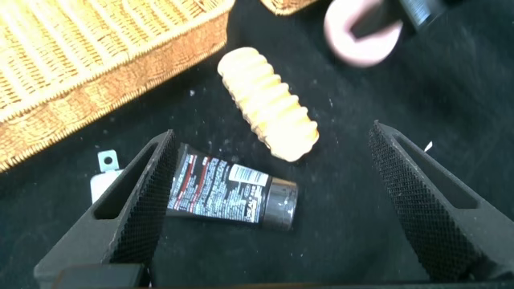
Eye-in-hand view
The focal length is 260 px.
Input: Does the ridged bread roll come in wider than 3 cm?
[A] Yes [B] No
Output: [A] Yes
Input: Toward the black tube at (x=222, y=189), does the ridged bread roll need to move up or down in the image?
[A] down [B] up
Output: [A] down
